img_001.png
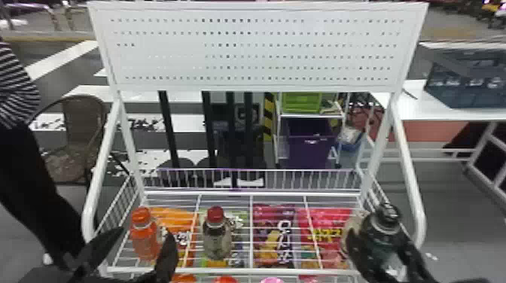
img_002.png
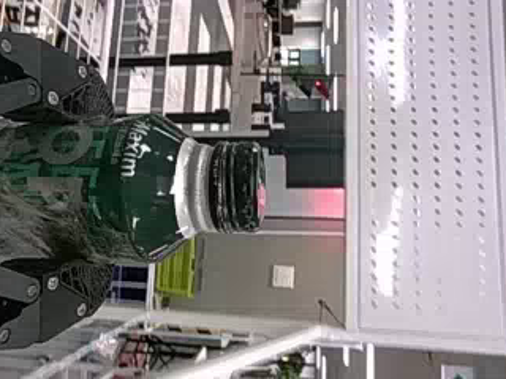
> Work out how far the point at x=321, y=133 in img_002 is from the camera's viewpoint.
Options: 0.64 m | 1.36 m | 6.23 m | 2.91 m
1.36 m
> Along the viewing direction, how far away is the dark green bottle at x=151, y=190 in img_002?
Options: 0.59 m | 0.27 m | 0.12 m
0.12 m
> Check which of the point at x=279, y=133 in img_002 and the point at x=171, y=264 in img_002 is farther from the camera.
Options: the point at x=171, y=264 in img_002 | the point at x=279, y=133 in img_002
the point at x=171, y=264 in img_002
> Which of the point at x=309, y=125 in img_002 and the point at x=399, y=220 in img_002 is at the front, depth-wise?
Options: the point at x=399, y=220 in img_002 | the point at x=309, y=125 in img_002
the point at x=399, y=220 in img_002
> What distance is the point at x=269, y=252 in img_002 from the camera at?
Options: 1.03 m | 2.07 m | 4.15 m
2.07 m
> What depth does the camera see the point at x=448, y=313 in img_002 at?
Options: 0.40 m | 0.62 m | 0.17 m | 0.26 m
0.40 m
